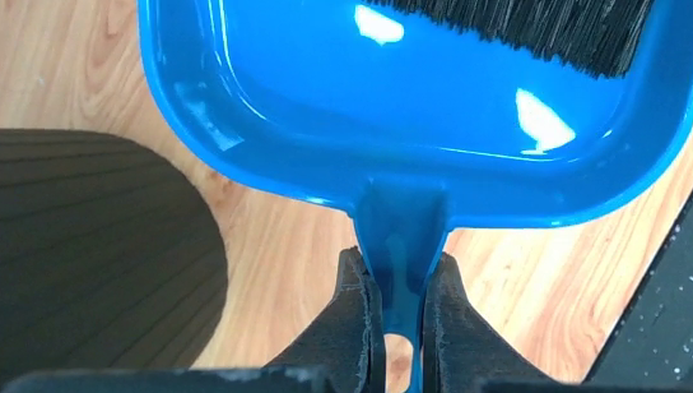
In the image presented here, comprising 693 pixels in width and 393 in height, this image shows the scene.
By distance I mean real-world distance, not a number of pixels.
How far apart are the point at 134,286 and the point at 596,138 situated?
217 millimetres

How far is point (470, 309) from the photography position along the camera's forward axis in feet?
0.329

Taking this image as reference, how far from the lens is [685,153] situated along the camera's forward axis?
314 mm

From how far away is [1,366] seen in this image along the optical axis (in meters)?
0.181

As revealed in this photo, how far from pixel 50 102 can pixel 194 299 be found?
17.2 centimetres

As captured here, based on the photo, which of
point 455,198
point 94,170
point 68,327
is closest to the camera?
point 455,198

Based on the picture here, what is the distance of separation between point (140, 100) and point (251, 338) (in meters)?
0.175

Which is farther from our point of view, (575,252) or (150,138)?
(150,138)

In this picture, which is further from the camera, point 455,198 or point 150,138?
point 150,138

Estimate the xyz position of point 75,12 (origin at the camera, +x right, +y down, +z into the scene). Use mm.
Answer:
(-171, -117, 371)

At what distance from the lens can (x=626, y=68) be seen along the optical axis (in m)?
0.117

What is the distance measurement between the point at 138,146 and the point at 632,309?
33.7cm

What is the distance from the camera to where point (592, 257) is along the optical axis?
0.336 metres

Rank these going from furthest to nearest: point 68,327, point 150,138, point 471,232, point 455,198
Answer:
point 150,138
point 471,232
point 68,327
point 455,198

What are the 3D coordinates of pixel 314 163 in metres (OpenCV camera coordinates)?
(-0.007, -0.008, 0.132)

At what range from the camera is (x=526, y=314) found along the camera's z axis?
1.151 feet

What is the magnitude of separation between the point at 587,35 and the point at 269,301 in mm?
306

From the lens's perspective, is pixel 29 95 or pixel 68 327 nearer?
pixel 68 327

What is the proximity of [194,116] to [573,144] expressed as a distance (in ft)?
0.291

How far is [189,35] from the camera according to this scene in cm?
13.1

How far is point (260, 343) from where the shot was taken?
0.390m

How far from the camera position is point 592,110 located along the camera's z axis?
123 millimetres

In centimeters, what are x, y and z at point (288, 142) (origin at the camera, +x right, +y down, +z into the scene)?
(-1.4, -1.3, 13.8)
